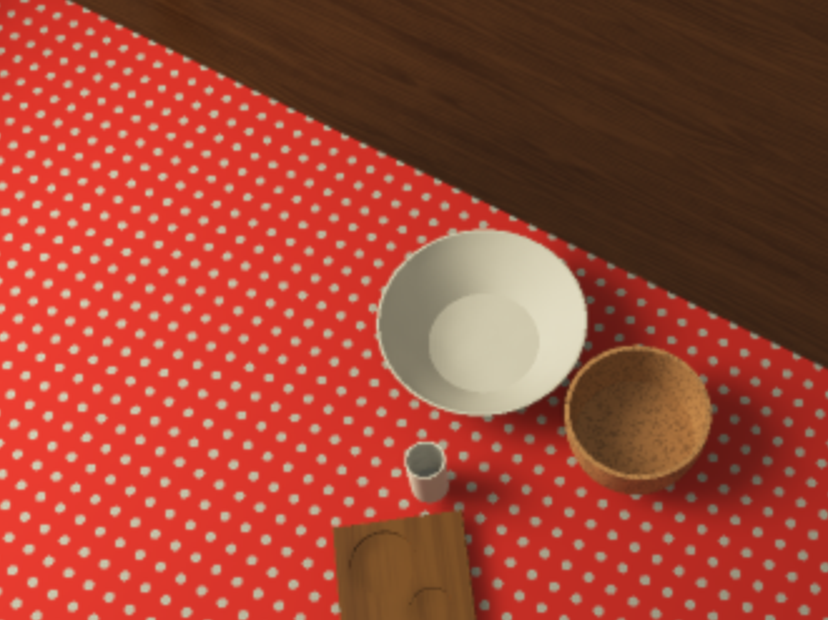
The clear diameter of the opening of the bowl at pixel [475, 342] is 16.5 cm.
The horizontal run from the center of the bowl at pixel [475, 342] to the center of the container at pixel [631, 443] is 14.8 cm.
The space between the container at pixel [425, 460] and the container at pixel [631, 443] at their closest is 9.6 cm.
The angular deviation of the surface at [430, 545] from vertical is 89°.
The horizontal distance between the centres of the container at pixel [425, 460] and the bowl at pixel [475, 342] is 13.1 cm.
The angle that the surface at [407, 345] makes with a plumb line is 44°.
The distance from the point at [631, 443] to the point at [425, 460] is 16.5 cm.
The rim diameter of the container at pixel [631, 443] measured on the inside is 10.7 cm.
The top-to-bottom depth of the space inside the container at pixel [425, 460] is 5.1 cm.
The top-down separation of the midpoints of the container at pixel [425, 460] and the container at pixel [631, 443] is 16.9 cm.
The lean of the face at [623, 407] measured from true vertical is 90°.
